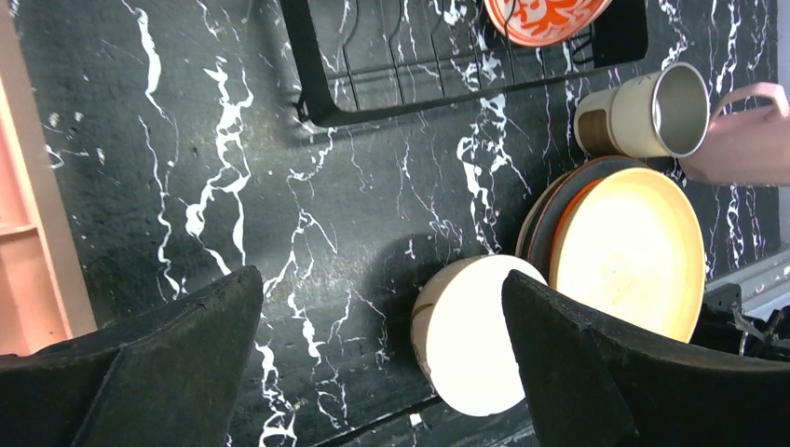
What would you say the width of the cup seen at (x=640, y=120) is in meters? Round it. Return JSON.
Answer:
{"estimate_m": 0.07}
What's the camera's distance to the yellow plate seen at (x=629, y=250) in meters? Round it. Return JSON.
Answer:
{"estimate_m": 0.38}
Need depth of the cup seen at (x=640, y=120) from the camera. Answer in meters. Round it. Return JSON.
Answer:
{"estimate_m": 0.33}
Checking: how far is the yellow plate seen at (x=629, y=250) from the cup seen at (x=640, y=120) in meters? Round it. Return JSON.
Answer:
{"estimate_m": 0.12}
